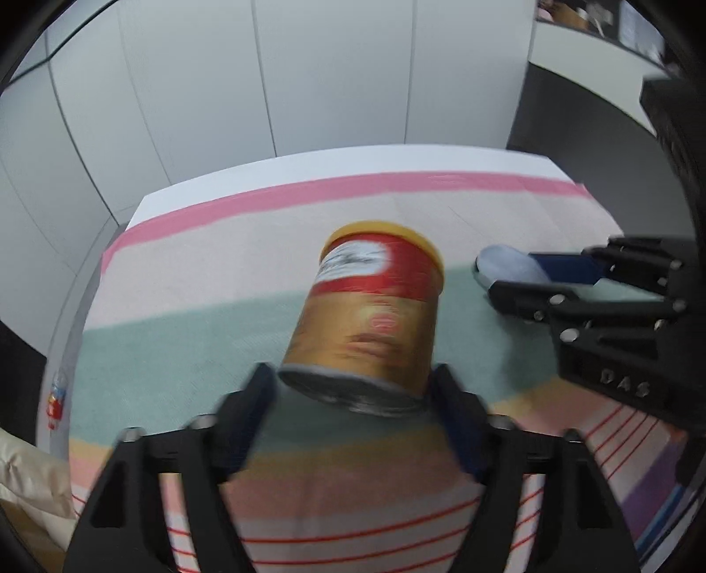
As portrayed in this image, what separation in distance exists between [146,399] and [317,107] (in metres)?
0.906

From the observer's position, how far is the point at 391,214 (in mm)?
183

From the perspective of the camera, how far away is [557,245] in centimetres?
17.0

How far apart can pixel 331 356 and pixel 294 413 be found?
0.051m

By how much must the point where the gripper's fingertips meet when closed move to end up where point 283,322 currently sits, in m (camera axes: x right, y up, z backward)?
(-0.035, 0.022, -0.006)

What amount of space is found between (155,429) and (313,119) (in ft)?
3.044

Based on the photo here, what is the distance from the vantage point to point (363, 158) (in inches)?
9.07

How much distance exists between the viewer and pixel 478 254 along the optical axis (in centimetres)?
15.8

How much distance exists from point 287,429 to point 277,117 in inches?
36.49

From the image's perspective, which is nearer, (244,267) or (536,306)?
(536,306)

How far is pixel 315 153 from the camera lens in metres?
0.238

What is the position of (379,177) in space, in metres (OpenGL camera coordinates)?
(0.024, 0.100, -0.209)

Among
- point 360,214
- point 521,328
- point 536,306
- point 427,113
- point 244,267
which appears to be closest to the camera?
point 536,306

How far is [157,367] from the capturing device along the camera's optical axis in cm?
11.9

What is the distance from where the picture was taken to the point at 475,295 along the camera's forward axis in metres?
0.144

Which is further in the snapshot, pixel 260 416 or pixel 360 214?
pixel 360 214

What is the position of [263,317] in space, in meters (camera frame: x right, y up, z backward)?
(-0.046, -0.011, -0.138)

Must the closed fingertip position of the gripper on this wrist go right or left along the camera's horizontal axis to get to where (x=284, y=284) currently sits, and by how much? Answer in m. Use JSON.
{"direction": "left", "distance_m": 0.037}

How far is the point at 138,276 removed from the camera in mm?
157

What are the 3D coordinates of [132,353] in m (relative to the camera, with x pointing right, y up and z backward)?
(-0.134, -0.034, -0.123)

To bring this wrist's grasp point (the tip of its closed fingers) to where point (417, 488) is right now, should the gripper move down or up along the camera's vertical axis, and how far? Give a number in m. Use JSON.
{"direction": "down", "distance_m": 0.046}

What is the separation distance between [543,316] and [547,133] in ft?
5.773

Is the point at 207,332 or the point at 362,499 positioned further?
the point at 207,332

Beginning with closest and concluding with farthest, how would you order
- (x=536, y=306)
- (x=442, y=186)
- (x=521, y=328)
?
(x=536, y=306) → (x=521, y=328) → (x=442, y=186)

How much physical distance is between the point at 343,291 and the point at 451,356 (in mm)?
70

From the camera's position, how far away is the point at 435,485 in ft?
0.299

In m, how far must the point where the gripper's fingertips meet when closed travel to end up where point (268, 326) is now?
0.047
